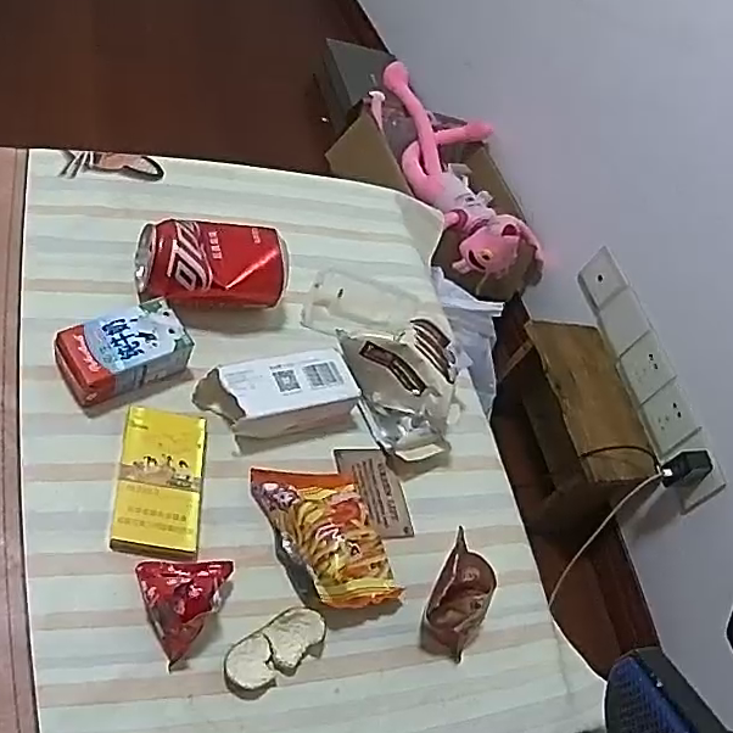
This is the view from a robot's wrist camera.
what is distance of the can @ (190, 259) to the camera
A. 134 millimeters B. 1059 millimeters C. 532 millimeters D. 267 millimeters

C

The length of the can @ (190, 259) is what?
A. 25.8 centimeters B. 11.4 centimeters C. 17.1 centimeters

B

